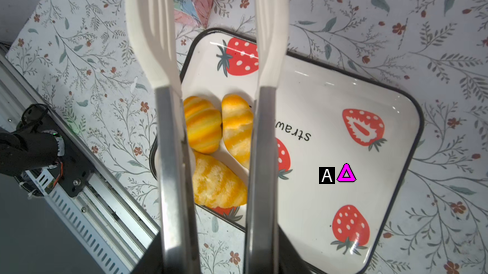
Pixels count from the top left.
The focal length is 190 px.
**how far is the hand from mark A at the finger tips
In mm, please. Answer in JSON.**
{"value_mm": 259}

